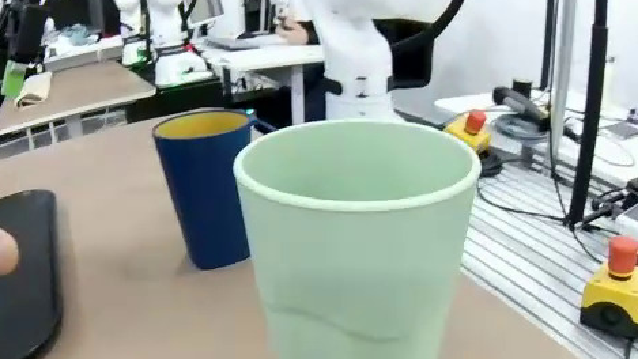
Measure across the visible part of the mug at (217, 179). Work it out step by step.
Physical size ≈ 13.2 cm
Edges: (197, 110), (242, 260)
Apparent size = √((242 − 197)² + (260 − 110)²) = 157 px
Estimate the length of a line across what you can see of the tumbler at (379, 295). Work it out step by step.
Physical size ≈ 7.2 cm
Edges: (265, 318), (456, 280)
Apparent size = √((456 − 265)² + (318 − 280)²) = 195 px
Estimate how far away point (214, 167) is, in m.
0.353
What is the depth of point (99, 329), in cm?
33.9
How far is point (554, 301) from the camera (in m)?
0.575
